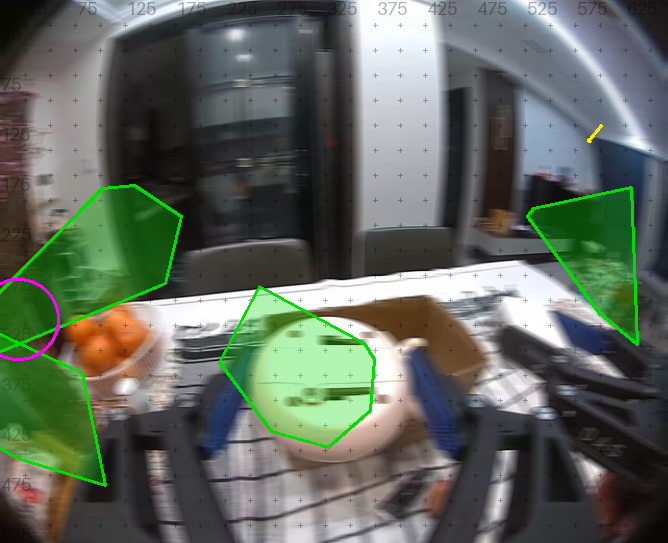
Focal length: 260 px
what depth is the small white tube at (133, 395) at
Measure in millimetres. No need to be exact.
275
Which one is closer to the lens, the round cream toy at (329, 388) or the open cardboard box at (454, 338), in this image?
round cream toy
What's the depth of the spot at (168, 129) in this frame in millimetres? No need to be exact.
1575
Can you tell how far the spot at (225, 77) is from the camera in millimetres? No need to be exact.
1037
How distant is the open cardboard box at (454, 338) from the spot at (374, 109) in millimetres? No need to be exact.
1400
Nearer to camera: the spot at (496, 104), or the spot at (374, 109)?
spot at (374, 109)
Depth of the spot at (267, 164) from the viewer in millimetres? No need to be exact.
1359
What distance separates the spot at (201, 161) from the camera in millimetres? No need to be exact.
1246
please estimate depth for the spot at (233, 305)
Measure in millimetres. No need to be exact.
611
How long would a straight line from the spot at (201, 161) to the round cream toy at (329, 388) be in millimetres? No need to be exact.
1579
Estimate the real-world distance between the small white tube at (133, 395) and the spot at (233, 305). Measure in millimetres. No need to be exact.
358
